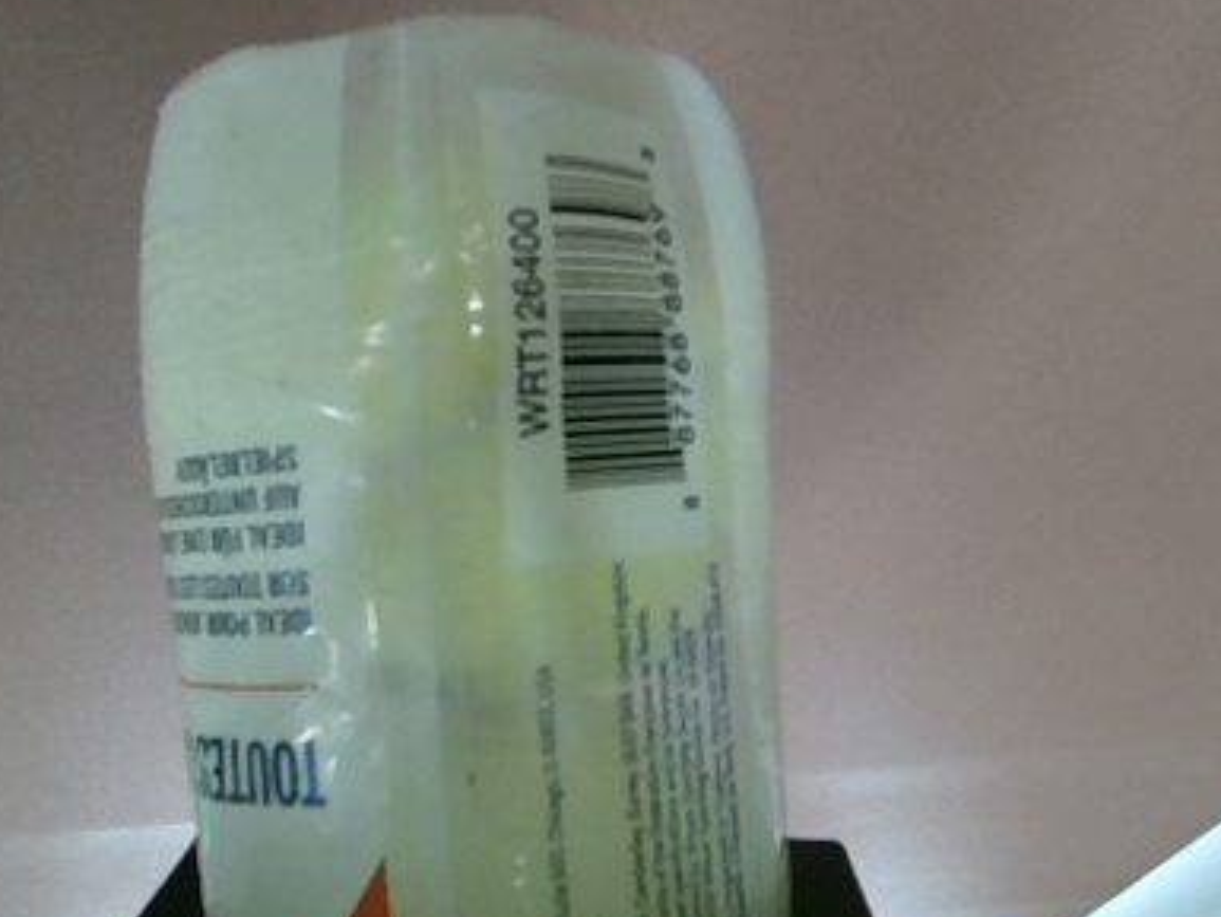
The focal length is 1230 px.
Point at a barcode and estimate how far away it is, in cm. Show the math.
Location: (626, 417)
Endpoints: (611, 162), (631, 482)
Size in the image = √((631 - 611)² + (482 - 162)²) = 321 px
True size ≈ 3.2 cm
Depth = focal length · true size / size in the image = 1230 · 3.2 / 321 = 12.3 cm
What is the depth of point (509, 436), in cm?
11.7
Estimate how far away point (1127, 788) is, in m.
0.572
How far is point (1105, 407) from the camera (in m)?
0.319
